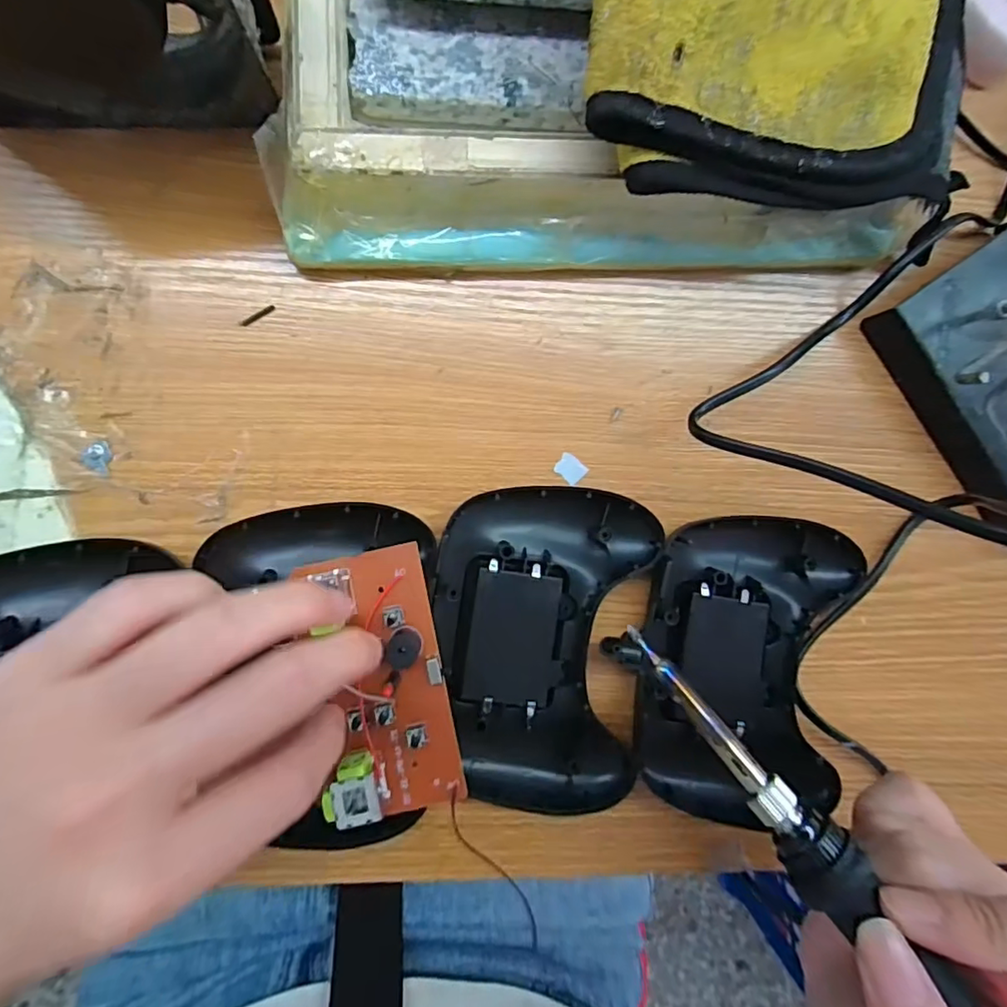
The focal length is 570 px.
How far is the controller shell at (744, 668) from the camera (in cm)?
24.0
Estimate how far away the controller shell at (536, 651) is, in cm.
23.3
